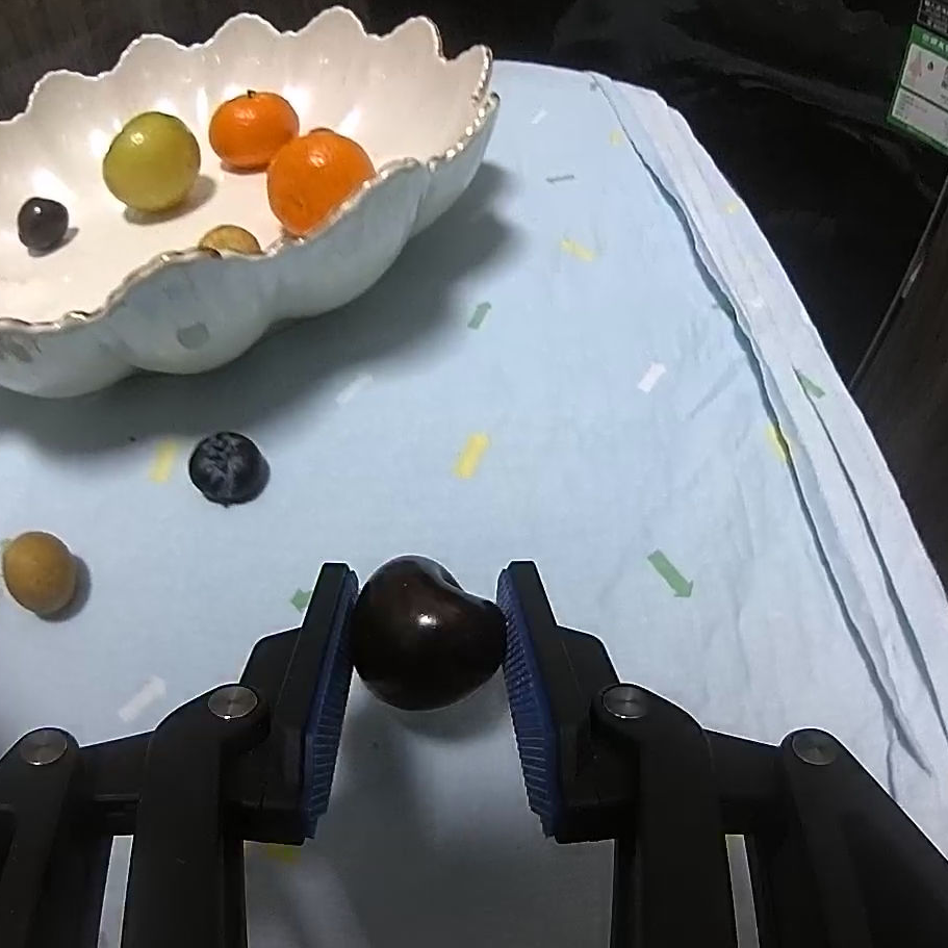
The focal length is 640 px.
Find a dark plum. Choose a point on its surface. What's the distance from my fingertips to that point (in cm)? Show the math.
Where the fingertips would meet: pixel (428, 587), depth ~ 12.9 cm
Dark plum: pixel (426, 634), depth ~ 10.3 cm
Ahead = object depth - fingertip depth = 10.3 - 12.9 = -2.6 cm
Right of the fingertips ~ -0.1 cm
Down from the fingertips ~ 0.1 cm
Straight-line distance = sqrt(ahead**2 + right**2 + down**2) = sqrt((-2.6)**2 + (-0.1)**2 + 0.1**2) = 2.6 cm
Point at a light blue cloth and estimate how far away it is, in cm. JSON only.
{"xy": [573, 420], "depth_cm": 19.1}
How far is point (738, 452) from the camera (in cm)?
17.8
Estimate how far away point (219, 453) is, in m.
0.18
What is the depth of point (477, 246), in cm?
25.6
